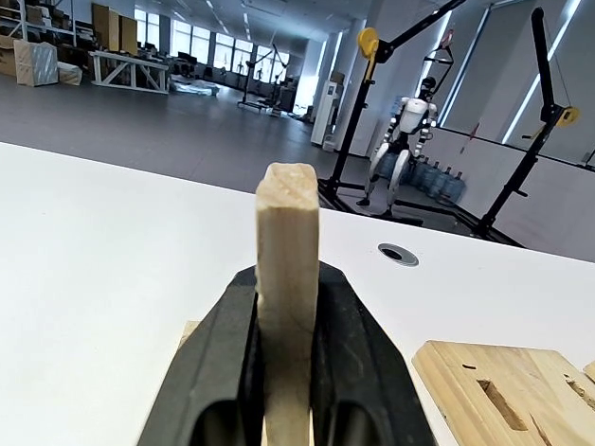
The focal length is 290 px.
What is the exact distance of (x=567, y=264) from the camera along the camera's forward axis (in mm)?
571

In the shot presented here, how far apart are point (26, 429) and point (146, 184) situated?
34.1 centimetres

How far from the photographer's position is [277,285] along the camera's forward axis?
0.201 feet

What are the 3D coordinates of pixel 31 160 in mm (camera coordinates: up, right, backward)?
(84, -359, -392)

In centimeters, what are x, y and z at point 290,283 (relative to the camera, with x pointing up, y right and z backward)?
(-1.3, -0.2, -6.1)

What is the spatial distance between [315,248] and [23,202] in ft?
1.24

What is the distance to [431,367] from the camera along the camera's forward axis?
0.20 metres

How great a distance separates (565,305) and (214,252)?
1.599ft

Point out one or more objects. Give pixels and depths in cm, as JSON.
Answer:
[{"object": "pale crossbar", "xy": [285, 242], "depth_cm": 6.0}]

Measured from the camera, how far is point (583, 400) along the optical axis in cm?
20.6

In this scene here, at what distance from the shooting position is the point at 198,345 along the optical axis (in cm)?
5.8

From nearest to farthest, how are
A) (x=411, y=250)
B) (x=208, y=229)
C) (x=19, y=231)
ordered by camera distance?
(x=19, y=231)
(x=208, y=229)
(x=411, y=250)

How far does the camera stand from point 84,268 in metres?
0.24

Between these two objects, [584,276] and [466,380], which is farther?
[584,276]

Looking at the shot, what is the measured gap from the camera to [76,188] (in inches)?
13.93

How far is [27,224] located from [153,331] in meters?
0.18

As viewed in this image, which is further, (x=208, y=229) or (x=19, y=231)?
(x=208, y=229)

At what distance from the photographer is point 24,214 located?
11.06 inches
